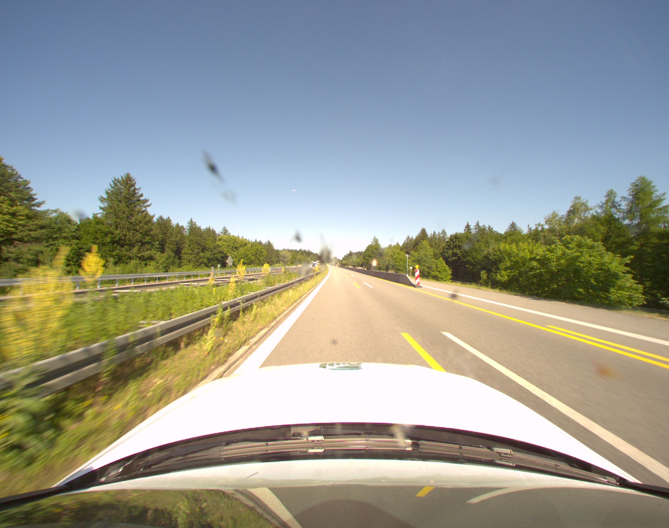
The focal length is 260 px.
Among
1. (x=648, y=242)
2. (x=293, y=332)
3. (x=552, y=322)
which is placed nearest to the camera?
(x=293, y=332)

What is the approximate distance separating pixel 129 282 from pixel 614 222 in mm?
48104

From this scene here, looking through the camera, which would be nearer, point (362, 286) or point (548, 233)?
point (362, 286)

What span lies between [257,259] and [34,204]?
135ft

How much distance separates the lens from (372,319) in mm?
7333

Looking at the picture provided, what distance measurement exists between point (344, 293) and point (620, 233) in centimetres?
3439

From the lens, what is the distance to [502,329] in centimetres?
584

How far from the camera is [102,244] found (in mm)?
34996

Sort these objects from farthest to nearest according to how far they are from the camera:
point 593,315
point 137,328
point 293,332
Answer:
1. point 593,315
2. point 293,332
3. point 137,328

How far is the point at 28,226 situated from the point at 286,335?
42.5 metres

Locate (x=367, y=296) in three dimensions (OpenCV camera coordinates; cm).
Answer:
(164, 157, 1292)

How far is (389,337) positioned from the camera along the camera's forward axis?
5459 mm

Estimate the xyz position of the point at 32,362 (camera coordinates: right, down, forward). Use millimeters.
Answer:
(-2678, 866, 2341)

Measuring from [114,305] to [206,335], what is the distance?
1262 millimetres

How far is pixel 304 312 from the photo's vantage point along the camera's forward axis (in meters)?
8.72

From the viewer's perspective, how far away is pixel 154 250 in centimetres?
4389

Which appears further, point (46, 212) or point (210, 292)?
point (46, 212)

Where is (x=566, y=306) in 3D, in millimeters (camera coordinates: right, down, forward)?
(7900, 1433, 8841)

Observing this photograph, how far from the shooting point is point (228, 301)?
18.7 ft

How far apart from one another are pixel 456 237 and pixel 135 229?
64.5m

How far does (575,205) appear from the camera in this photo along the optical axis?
33.1 metres

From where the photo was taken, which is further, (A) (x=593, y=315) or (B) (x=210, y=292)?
(A) (x=593, y=315)

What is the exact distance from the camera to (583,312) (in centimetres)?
770
